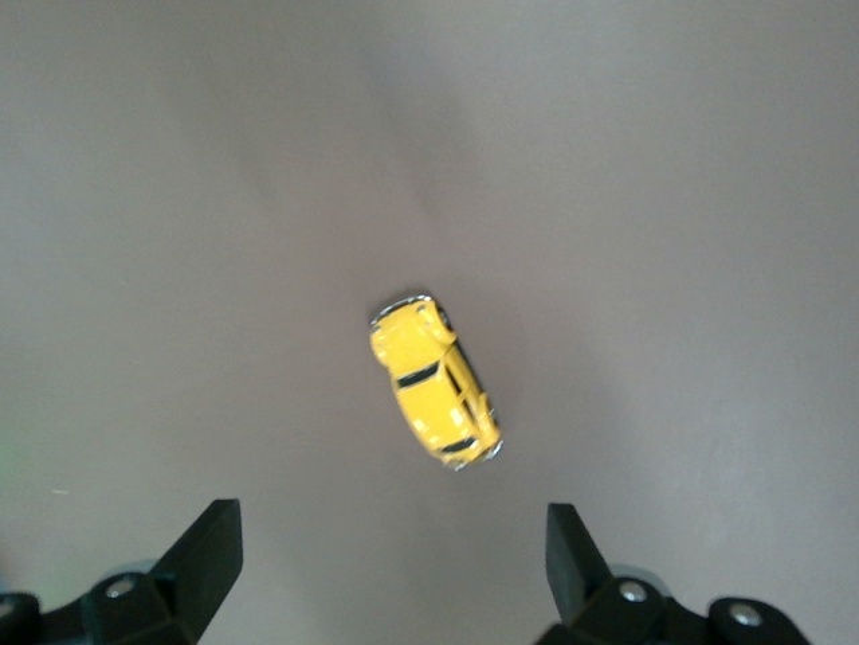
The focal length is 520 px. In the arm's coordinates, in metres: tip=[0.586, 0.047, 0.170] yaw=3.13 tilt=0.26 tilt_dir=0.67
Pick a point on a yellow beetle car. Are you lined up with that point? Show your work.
Yellow beetle car: at (446, 406)
Where the gripper would land: (467, 347)
Error right in the picture: about -0.008 m
Error up in the picture: about -0.025 m
Picture right, in the arm's axes = (cos(yaw), sin(yaw)) = (cos(3.13), sin(3.13)) = (-1.000, 0.012)
Picture up, in the arm's axes = (-sin(yaw), cos(yaw)) = (-0.012, -1.000)
Move = error right * picture right + error up * picture up = -0.008 * (-1.000, 0.012) + (-0.025) * (-0.012, -1.000) = (0.008, 0.025) m
Target = tip + move = (0.586, 0.047) + (0.008, 0.025) = (0.594, 0.072) m
Length of the move = sqrt(0.008^2 + 0.025^2) = 0.026 m
Lined up (within 0.02 m)? 0.026 >= 0.02, so no
